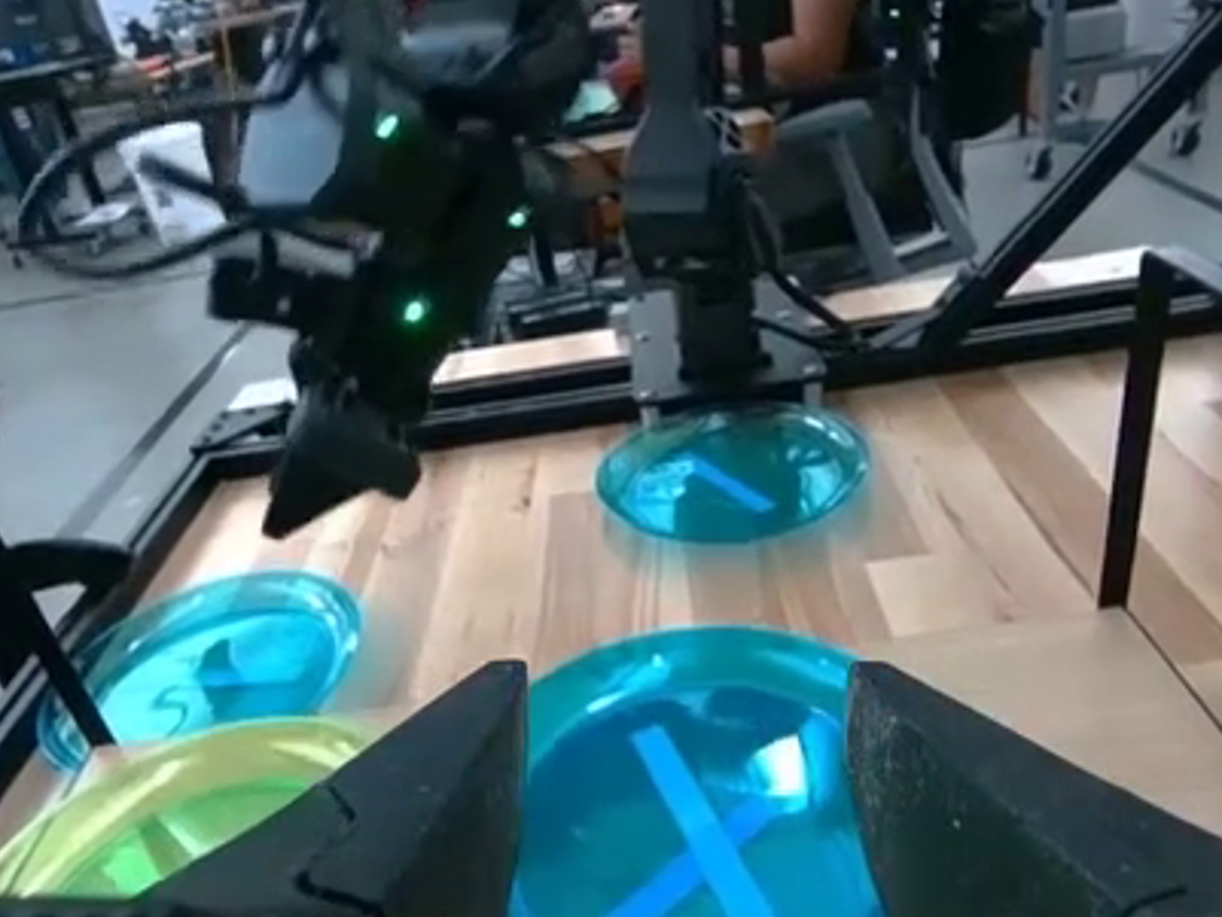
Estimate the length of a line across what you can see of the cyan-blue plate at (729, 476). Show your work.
Physical span ~ 15.4 cm
Edge pixels: (598, 473), (866, 473)
Span in the image = 866 - 598 = 268 px
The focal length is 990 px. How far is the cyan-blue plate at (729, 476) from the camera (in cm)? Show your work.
Depth = focal length * physical span / span in the image = 990 * 15.4 / 268 = 56.9 cm
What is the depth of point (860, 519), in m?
0.526
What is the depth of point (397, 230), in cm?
40.0
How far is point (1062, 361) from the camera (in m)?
0.642
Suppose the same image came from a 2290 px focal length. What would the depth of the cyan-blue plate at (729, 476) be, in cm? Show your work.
Depth = focal length * physical span / span in the image = 2290 * 15.4 / 268 = 131.6 cm
